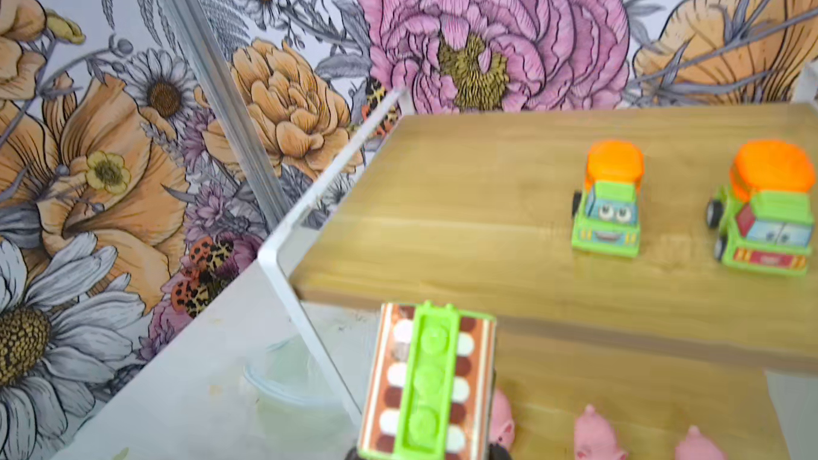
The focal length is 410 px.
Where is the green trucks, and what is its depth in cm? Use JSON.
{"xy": [605, 212], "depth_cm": 18.3}
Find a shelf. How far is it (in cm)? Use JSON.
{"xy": [456, 205], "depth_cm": 24.8}
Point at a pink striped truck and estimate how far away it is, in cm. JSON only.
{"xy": [427, 387], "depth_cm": 8.3}
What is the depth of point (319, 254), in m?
0.237
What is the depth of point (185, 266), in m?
0.747
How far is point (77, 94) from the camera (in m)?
0.566
